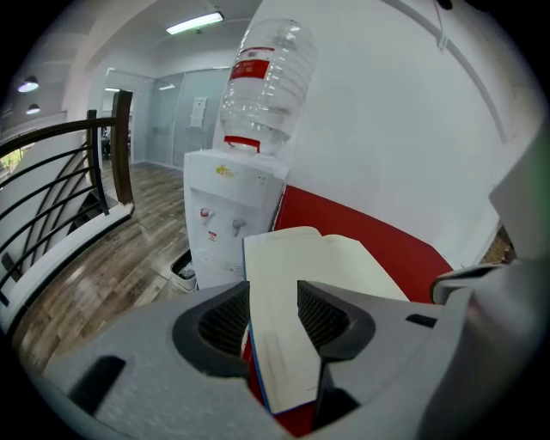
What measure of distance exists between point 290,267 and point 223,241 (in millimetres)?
345

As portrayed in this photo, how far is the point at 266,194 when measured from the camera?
323 millimetres

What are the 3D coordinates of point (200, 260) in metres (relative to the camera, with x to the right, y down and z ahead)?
(-0.322, 0.178, 0.505)

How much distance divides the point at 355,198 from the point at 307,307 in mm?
632

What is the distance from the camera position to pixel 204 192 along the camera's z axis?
347 millimetres

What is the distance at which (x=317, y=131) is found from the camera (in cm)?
46.1

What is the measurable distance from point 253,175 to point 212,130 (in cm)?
302.9

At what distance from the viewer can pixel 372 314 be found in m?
0.040

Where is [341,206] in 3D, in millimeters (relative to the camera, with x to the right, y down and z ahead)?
(313, -62, 570)

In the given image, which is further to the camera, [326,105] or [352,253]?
[326,105]

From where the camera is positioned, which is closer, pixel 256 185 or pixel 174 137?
pixel 256 185

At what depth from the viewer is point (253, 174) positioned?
11.97 inches

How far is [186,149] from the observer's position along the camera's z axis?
2.573 metres

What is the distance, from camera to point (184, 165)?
32.1 cm

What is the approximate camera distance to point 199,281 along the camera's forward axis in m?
0.593

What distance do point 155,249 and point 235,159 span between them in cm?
115.2

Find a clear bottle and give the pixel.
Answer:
[266, 81]

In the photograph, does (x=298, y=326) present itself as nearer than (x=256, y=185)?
Yes
